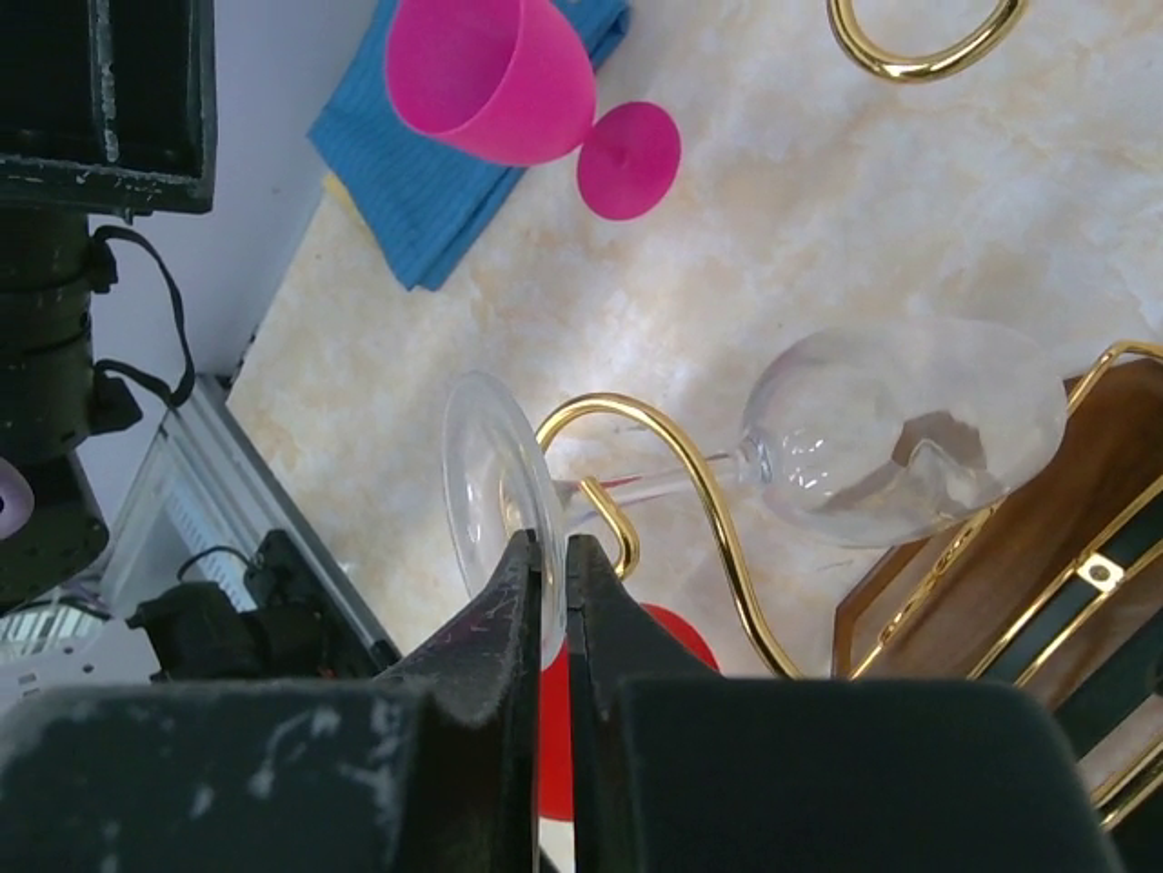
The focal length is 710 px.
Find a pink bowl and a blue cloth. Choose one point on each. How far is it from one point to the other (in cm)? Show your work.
Pink bowl: at (475, 53), depth ≈ 35.1 cm
Blue cloth: at (426, 195), depth ≈ 51.5 cm
Difference in the image plane ≈ 6.1 cm
Depth difference = 51.5 − 35.1 = 16.4 cm
Distance = √(difference in the image plane² + depth difference²) = √(6.1² + 16.4²) = 17.5 cm
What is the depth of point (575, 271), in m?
0.473
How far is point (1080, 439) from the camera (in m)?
0.314
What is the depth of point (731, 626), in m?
0.415
